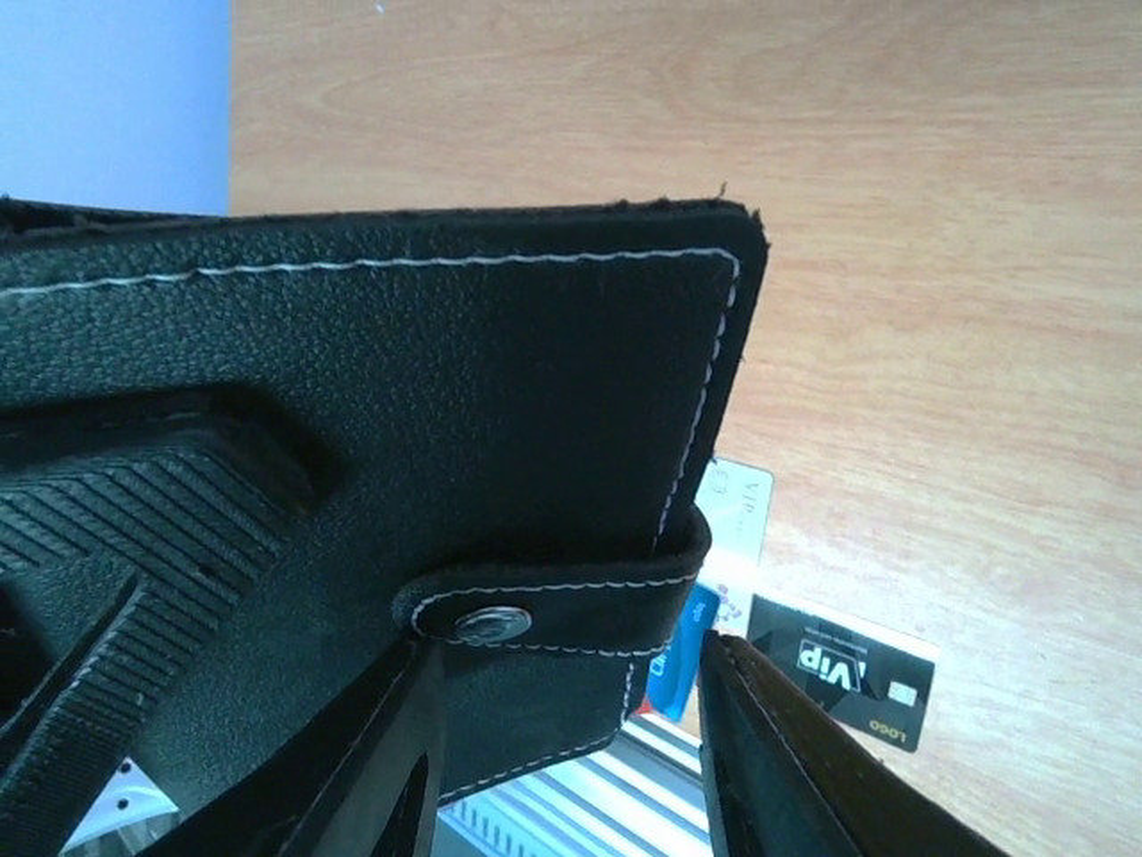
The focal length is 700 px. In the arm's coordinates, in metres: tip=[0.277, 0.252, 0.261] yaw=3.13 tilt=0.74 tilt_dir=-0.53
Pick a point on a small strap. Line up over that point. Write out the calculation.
Small strap: pixel (609, 607)
Spot straight below the gripper: (572, 671)
Error right in the picture ≈ 0.008 m
Error up in the picture ≈ 0.011 m
Picture right, in the arm's axes = (cos(yaw), sin(yaw)) = (cos(3.13), sin(3.13)) = (-1.000, 0.012)
Picture up, in the arm's axes = (-sin(yaw), cos(yaw)) = (-0.012, -1.000)
Move = error right × picture right + error up × picture up = 0.008 × (-1.000, 0.012) + 0.011 × (-0.012, -1.000) = (-0.008, -0.011) m
Goal = tip + move = (0.277, 0.252) + (-0.008, -0.011) = (0.269, 0.241) m
Length of the move = √((-0.008)² + (-0.011)²) = 0.014 m
Lined up already (within 0.02 m)? 0.014 < 0.02, so yes
